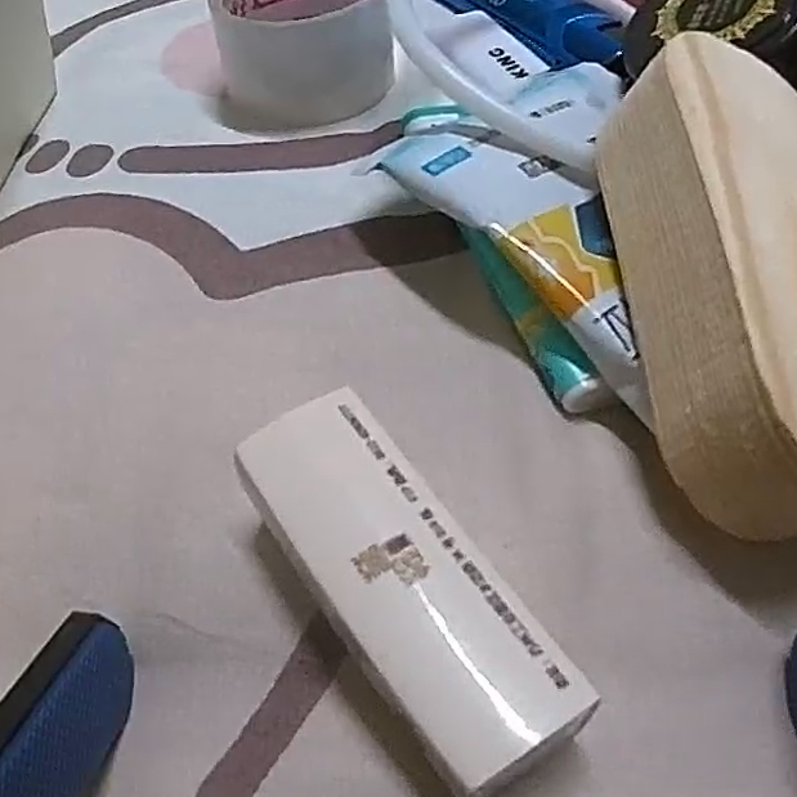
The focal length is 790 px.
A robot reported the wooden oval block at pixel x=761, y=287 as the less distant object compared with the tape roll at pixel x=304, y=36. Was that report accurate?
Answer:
yes
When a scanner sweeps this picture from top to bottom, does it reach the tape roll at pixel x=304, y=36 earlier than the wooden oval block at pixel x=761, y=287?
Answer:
yes
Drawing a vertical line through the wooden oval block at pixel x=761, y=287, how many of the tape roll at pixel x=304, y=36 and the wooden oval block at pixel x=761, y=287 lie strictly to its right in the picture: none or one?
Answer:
none
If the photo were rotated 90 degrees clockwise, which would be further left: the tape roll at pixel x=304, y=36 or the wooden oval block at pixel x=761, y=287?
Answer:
the wooden oval block
